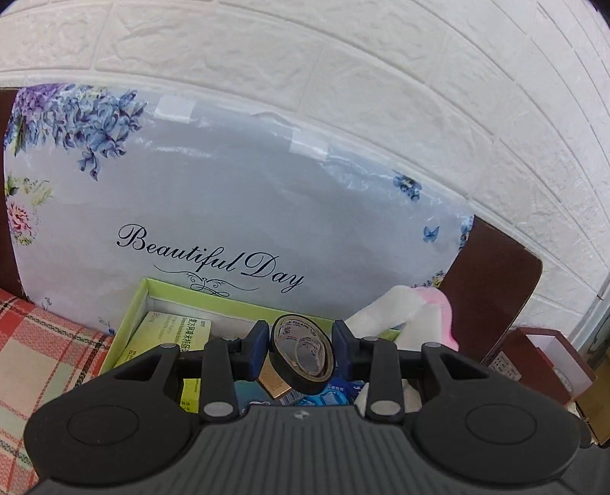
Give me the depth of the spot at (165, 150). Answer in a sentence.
The distance from the camera to the spot at (165, 150) is 183 mm.
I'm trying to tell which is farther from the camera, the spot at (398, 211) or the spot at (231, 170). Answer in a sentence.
Ranking the spot at (398, 211) and the spot at (231, 170) by depth, the farther comes out as the spot at (398, 211).
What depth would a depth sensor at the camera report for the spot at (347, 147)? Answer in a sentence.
The estimated depth of the spot at (347, 147) from the camera is 214 mm.
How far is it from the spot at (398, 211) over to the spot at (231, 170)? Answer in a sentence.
distance from the spot at (398, 211) to the spot at (231, 170) is roughly 143 mm
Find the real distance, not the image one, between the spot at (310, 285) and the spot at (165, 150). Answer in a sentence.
Measured point to point, the spot at (310, 285) and the spot at (165, 150) are 169 mm apart.
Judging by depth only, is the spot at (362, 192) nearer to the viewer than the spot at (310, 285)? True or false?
true
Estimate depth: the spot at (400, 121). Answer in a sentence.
As far as I can tell, the spot at (400, 121) is 216 mm from the camera.
